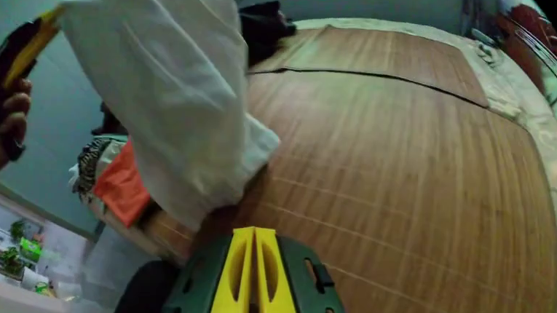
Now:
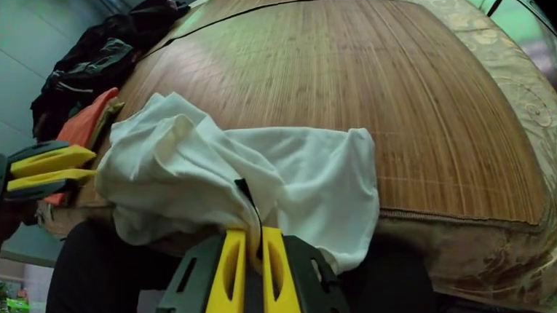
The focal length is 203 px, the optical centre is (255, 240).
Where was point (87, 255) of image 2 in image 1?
[154, 303]
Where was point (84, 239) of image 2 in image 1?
[152, 282]
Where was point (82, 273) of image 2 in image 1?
out of view
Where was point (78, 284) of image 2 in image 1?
out of view
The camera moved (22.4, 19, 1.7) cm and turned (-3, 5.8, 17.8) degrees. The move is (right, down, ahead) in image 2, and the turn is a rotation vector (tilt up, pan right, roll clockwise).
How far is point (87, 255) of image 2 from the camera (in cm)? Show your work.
Same point in image 1: (154, 303)
Lens distortion: too large to triangulate
Estimated depth ~ 47.0 cm
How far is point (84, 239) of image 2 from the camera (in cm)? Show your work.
Same point in image 1: (152, 282)
Lens distortion: too large to triangulate
Estimated depth ~ 49.5 cm
